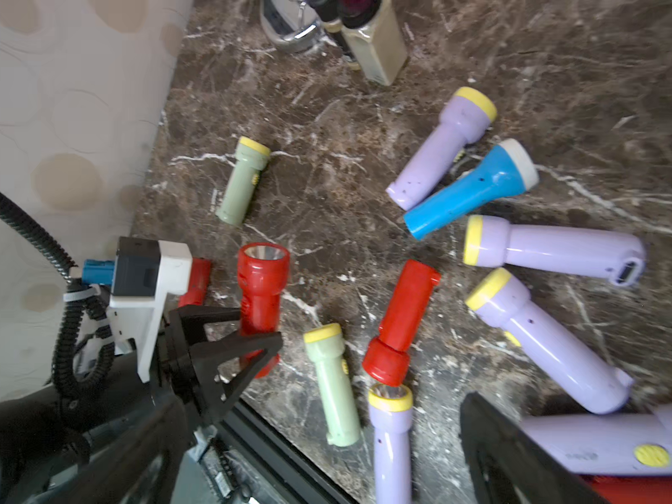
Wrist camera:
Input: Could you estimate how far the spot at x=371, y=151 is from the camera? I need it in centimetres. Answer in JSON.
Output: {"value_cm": 35.8}
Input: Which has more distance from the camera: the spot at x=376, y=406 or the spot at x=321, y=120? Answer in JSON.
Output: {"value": "spot at x=321, y=120"}
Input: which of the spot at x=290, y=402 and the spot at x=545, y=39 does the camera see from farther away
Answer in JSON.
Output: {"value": "spot at x=290, y=402"}
